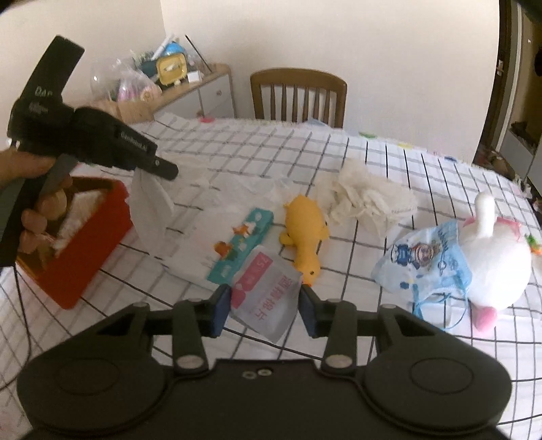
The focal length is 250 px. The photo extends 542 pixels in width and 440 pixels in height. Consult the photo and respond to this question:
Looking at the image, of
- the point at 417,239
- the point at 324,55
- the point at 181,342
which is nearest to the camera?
the point at 181,342

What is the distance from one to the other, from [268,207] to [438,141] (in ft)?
3.760

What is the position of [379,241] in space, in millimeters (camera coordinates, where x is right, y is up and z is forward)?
(135, -13, 280)

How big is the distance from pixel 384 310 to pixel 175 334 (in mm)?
73

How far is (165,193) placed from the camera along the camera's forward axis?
236 mm

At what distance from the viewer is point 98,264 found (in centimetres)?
27.4

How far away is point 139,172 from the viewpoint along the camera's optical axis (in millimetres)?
221

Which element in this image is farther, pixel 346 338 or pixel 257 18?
pixel 257 18

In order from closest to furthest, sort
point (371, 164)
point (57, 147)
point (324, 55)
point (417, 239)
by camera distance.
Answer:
point (57, 147), point (417, 239), point (371, 164), point (324, 55)

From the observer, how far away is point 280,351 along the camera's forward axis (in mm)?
201

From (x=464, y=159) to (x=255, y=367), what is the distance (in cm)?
143.6

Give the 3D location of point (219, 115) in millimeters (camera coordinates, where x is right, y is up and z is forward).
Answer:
(-222, 535, 1064)

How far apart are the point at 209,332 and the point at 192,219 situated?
0.256m

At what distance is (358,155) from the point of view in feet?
1.361

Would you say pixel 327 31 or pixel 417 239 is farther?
pixel 327 31

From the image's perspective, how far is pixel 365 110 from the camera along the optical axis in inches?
40.02

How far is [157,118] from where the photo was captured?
0.689m

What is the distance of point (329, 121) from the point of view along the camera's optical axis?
1.007 meters

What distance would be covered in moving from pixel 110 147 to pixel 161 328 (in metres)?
0.146

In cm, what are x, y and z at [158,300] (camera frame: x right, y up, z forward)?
(-11.6, -7.4, 24.3)

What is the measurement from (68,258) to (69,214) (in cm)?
8.9

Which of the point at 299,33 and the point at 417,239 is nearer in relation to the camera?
the point at 417,239

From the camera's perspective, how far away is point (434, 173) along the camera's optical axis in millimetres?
373
